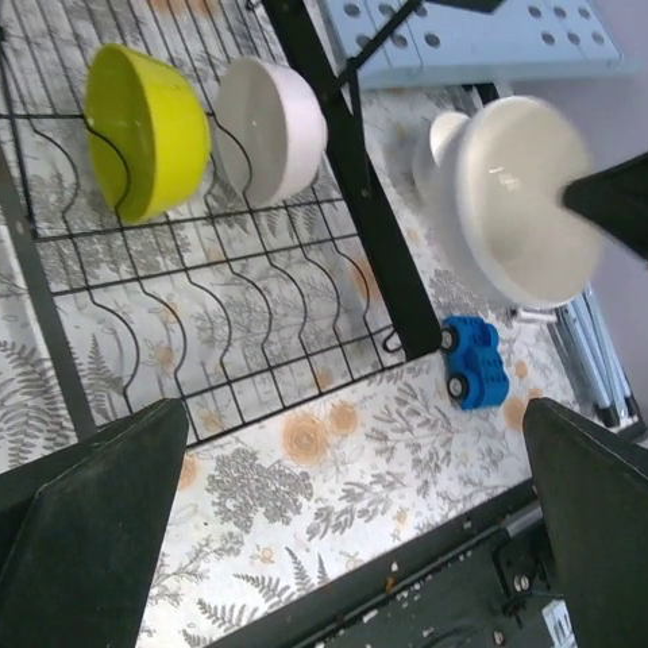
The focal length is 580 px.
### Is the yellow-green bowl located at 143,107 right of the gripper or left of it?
Pretty sure it's left.

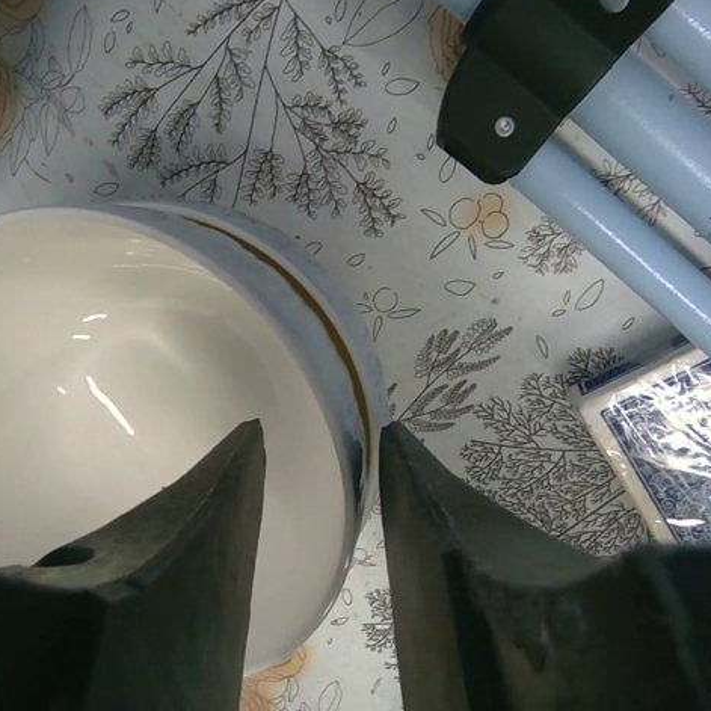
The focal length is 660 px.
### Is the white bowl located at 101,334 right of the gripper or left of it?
Pretty sure it's left.

